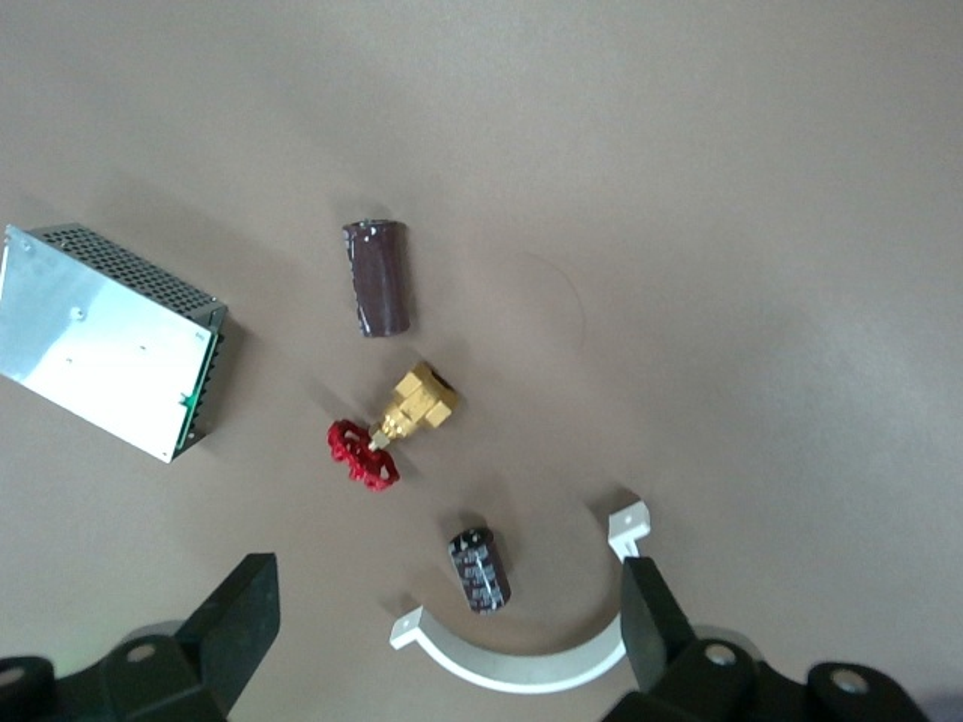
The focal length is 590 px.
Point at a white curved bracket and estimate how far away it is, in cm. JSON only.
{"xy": [519, 662], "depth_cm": 41.4}
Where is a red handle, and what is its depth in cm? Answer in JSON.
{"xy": [361, 455], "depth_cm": 34.0}
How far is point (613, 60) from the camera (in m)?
0.285
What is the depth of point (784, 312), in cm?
31.2
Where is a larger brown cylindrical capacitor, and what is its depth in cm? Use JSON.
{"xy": [379, 276], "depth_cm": 31.3}
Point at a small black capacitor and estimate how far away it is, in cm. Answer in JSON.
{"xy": [480, 569], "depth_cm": 36.4}
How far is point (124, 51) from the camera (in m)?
0.318
